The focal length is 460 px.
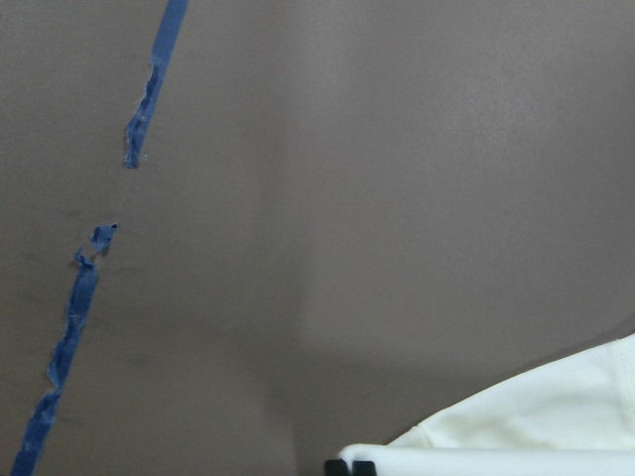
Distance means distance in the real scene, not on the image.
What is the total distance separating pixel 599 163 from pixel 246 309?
205 millimetres

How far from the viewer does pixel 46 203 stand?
0.212 metres

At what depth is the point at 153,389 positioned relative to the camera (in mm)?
201

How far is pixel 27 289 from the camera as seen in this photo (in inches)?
8.01

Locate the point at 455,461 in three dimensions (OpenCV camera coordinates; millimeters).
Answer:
(55, 89, 185)

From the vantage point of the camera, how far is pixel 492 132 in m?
0.248

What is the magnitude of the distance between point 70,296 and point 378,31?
0.205 m

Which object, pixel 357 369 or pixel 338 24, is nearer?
pixel 357 369

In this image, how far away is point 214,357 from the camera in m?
0.207

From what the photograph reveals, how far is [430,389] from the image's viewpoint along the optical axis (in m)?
0.216

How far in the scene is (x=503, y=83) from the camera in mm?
255

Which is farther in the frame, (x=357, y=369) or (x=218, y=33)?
(x=218, y=33)

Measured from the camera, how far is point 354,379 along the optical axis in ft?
0.697

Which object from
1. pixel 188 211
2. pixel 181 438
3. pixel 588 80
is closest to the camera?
pixel 181 438

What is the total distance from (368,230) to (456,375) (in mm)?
81

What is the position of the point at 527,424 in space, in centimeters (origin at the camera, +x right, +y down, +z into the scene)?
(9.8, 8.6, 21.5)

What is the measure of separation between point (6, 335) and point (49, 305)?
21 millimetres

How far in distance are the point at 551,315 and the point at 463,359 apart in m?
0.052

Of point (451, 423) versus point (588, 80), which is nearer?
point (451, 423)

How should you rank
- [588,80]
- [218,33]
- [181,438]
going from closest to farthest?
[181,438], [218,33], [588,80]

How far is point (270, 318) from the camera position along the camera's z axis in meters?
0.213

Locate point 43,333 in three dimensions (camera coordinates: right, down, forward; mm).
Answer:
(-120, 41, 200)

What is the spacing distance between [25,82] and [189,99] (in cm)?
7.8
